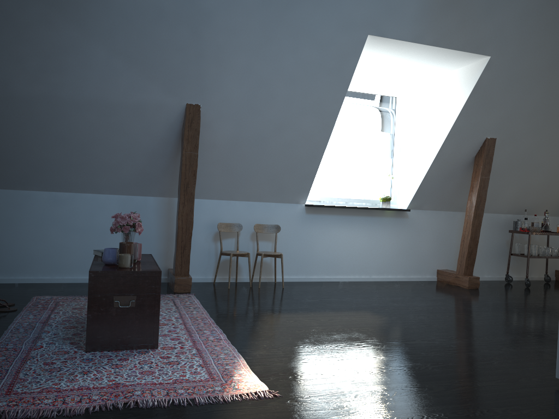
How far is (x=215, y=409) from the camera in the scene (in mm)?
2189

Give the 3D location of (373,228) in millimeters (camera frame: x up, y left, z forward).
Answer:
(-250, -1209, 6250)

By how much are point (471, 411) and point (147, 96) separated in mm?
3698

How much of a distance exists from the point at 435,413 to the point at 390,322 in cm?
179

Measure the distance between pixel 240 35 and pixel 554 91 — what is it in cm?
372

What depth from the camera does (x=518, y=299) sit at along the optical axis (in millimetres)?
5454

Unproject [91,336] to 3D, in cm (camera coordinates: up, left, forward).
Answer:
(-76, 113, 290)

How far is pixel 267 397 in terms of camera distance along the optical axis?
234 cm

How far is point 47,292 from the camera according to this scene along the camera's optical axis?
4.58 metres

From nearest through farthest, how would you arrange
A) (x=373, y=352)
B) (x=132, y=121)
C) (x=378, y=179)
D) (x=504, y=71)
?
(x=373, y=352)
(x=132, y=121)
(x=504, y=71)
(x=378, y=179)

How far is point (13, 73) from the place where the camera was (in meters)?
4.13

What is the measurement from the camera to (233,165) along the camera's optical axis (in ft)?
17.4

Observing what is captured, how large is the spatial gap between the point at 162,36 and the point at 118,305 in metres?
2.43

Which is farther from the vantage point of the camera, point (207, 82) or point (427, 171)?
point (427, 171)

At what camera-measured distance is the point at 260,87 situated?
4718 millimetres

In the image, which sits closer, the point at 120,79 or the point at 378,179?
the point at 120,79

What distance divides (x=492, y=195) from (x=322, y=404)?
17.0ft

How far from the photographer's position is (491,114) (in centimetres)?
559

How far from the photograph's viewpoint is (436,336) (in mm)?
3666

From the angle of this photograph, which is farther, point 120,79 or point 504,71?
point 504,71

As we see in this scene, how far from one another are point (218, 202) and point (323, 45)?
83.3 inches

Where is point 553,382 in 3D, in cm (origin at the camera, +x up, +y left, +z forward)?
(-99, -157, 278)

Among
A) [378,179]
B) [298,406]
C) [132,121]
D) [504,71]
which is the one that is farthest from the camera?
[378,179]
